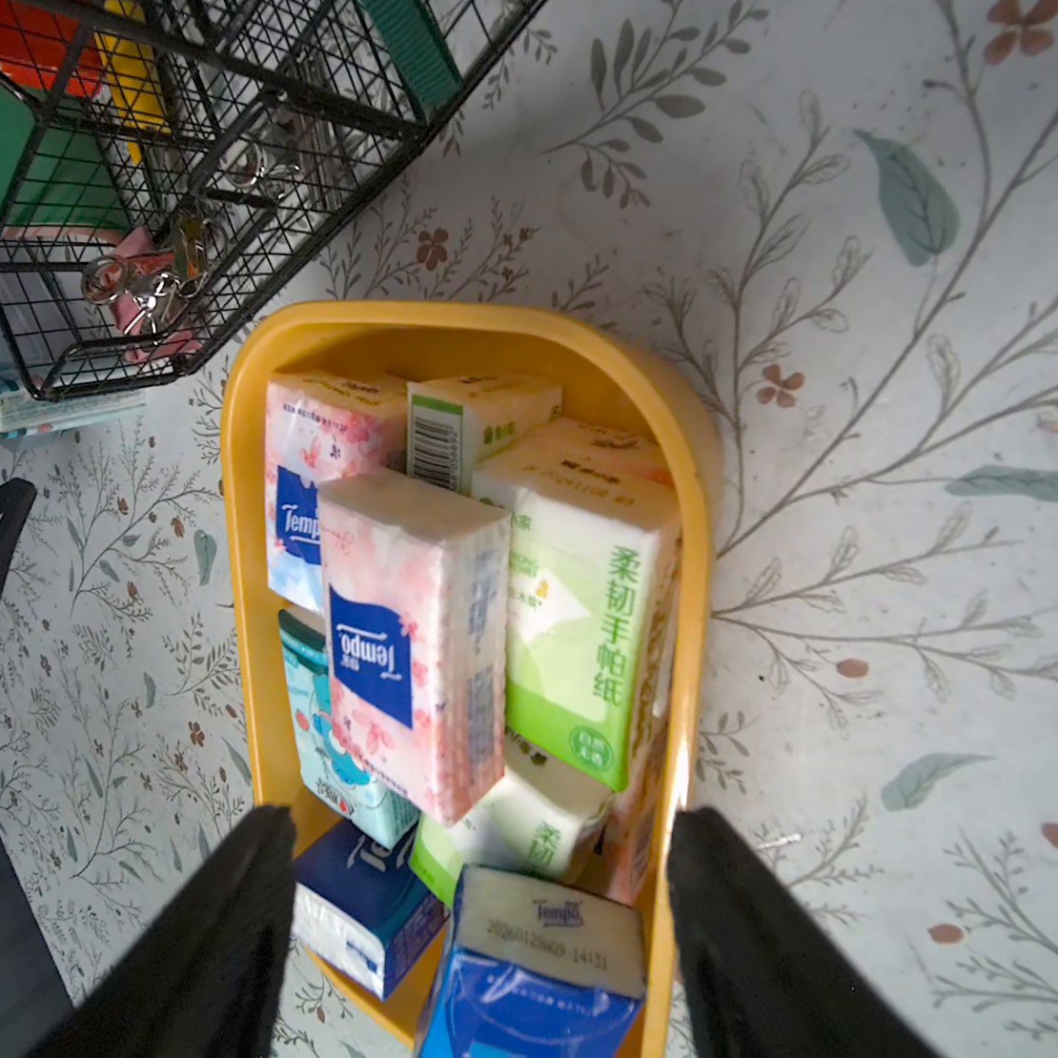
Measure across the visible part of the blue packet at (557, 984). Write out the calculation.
Physical span ≈ 5.3 cm
Edges: (442, 960), (641, 1003)
Span in the image = √((641 − 442)² + (1003 − 960)²) = 204 px
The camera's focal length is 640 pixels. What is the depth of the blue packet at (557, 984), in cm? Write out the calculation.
Distance = focal length × physical span ÷ span in the image = 640 × 5.3 ÷ 204 = 16.6 cm
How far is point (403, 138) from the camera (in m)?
0.220
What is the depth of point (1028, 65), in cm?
14.6
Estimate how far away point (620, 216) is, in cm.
20.3
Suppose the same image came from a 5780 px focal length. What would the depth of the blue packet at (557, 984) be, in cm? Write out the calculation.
Distance = focal length × physical span ÷ span in the image = 5780 × 5.3 ÷ 204 = 150.2 cm
